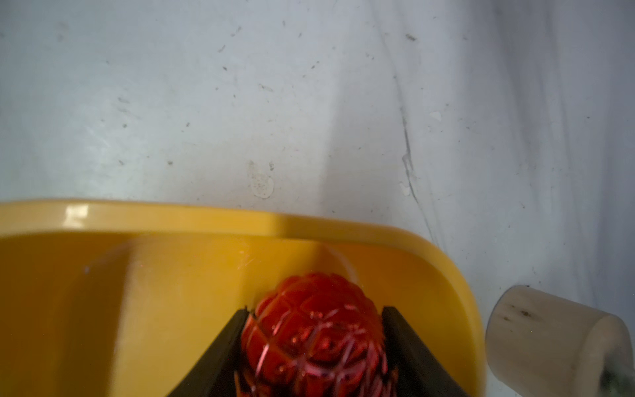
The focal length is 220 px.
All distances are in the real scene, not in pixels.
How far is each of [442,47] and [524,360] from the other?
0.212 m

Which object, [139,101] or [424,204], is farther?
[424,204]

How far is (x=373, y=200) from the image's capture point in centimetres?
14.0

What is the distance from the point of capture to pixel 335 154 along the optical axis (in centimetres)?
13.1

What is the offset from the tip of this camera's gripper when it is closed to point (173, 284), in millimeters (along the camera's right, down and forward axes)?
(-64, -13, 6)

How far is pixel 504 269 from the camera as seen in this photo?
18.4 centimetres

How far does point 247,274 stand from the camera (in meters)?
0.112

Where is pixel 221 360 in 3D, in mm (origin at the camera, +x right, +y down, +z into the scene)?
(-25, 42, 61)

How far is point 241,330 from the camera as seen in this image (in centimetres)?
7.4

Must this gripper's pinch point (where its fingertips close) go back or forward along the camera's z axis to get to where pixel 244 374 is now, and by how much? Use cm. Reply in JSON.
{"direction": "back", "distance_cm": 3.0}

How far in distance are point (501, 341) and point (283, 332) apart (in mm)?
189

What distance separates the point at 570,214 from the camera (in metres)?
0.219

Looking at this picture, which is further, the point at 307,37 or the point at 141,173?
the point at 307,37

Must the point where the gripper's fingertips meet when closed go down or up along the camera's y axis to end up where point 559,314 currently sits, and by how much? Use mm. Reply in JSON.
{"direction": "down", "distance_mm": 23}

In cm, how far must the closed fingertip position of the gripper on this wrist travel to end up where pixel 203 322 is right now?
5.4

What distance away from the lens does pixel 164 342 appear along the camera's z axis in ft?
0.330

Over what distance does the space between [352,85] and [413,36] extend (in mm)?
60

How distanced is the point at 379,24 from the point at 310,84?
0.063 m

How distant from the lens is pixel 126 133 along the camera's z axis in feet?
0.315

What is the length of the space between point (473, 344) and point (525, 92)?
0.216 meters

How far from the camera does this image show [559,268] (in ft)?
0.697

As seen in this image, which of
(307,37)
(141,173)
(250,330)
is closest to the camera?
(250,330)

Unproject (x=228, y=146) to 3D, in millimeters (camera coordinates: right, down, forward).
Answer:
(-42, -22, 110)

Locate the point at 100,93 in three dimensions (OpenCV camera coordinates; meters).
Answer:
(-0.090, -0.039, 0.093)

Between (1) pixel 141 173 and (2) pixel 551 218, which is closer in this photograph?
(1) pixel 141 173

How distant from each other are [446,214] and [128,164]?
191 millimetres

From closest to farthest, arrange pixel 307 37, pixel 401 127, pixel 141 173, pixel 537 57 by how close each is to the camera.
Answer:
pixel 141 173 < pixel 307 37 < pixel 401 127 < pixel 537 57
